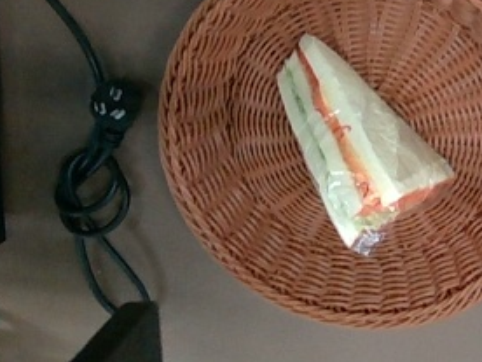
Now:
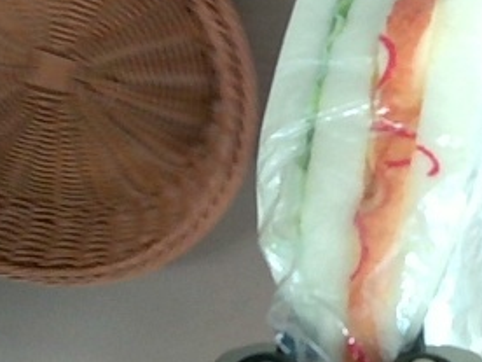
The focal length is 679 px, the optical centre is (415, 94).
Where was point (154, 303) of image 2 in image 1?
[427, 343]
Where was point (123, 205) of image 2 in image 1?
[414, 253]
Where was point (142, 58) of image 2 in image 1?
[444, 118]
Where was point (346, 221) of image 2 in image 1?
out of view
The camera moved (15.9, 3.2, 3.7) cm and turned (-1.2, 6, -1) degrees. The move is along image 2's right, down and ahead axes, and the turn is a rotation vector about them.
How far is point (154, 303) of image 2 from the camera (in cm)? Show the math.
In image 1: (427, 343)
Lens distortion: small
Corrected for the turn = (427, 343) rotated by (1.2, -6, 1) degrees = (352, 327)
Disparity in x = 352 - 154 = 198 px
Pixels from centre = 352 - 415 = -63 px
Depth = (focal length · move right - pixels from centre · move ahead) / disparity = (679 · 15.9 - (-63) · 3.7) / 198 = (10796.1 - (-233.1)) / 198 = 11029.2 / 198 = 55.7 cm
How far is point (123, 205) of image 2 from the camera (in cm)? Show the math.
In image 1: (414, 253)
Lens distortion: small
Corrected for the turn = (414, 253) rotated by (1.2, -6, 1) degrees = (340, 238)
Disparity in x = 340 - 123 = 217 px
Pixels from centre = 340 - 415 = -75 px
Depth = (focal length · move right - pixels from centre · move ahead) / disparity = (679 · 15.9 - (-75) · 3.7) / 217 = (10796.1 - (-277.5)) / 217 = 11073.6 / 217 = 51.0 cm
